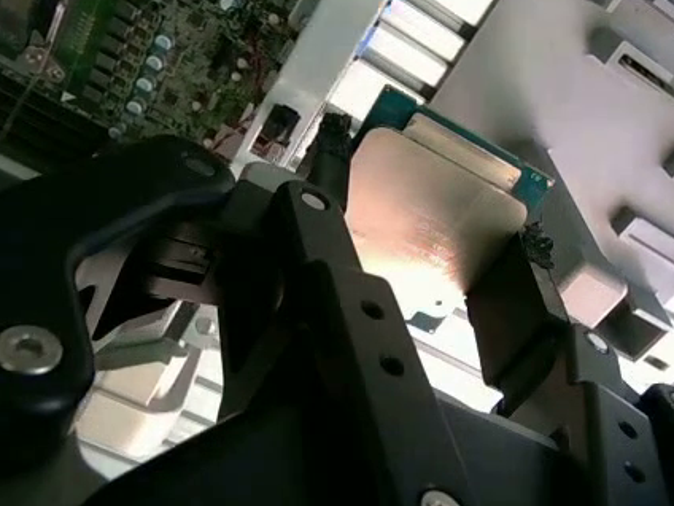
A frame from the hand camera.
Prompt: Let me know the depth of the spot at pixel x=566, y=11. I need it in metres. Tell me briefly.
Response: Estimated at 0.329 metres.

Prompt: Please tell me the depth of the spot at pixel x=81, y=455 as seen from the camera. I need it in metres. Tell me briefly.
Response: 0.069 metres or so.

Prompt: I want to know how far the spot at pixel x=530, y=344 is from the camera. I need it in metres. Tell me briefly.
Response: 0.124 metres, roughly.

